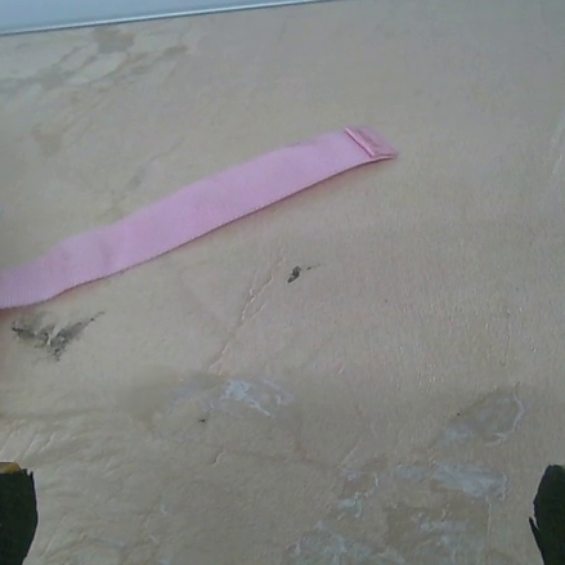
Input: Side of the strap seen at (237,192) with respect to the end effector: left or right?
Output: Left!
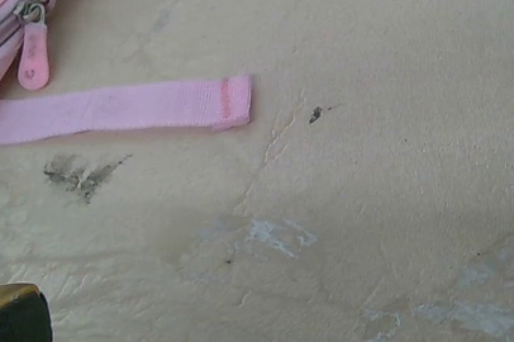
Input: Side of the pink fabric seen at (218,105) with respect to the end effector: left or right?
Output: Left!
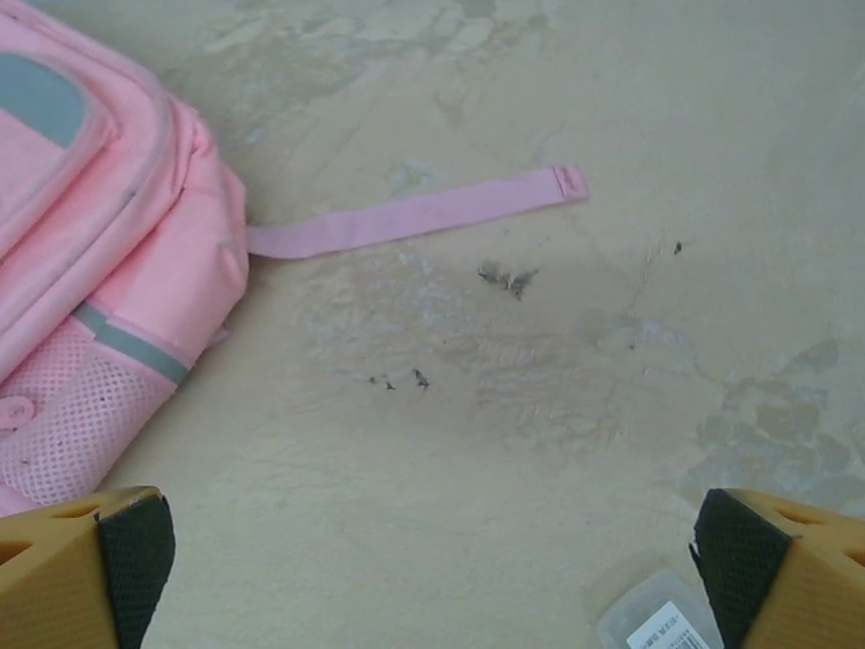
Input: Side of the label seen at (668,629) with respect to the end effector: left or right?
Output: Right!
